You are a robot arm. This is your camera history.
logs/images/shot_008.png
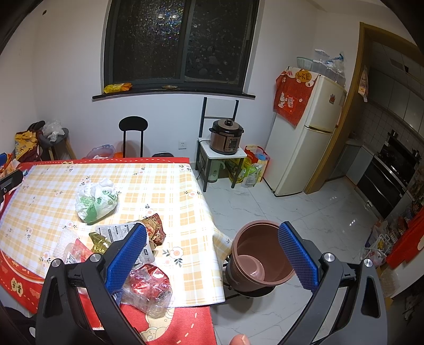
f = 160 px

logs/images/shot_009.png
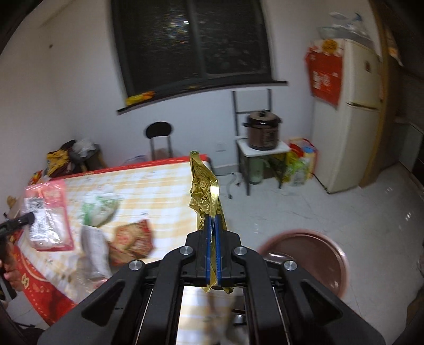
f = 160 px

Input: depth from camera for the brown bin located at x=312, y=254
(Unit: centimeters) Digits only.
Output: 34.3
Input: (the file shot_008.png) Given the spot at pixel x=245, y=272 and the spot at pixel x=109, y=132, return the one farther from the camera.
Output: spot at pixel x=109, y=132
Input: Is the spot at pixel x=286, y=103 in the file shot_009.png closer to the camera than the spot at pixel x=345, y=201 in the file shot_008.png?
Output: Yes
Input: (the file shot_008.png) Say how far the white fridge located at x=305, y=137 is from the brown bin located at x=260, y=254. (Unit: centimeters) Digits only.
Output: 111.2
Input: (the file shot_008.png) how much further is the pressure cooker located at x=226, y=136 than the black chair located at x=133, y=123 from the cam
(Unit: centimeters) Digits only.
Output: 21.8
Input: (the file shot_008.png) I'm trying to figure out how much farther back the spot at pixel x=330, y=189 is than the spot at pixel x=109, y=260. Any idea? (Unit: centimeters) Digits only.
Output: 194.5
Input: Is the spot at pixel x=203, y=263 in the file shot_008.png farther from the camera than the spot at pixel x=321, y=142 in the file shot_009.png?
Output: No
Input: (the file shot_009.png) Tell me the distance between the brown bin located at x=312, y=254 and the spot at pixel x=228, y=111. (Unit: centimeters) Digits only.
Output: 130.6
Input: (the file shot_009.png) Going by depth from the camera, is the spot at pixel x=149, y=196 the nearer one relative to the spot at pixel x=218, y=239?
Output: No
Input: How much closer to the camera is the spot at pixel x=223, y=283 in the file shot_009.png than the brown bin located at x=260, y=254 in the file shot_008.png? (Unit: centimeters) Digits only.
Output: 59.1
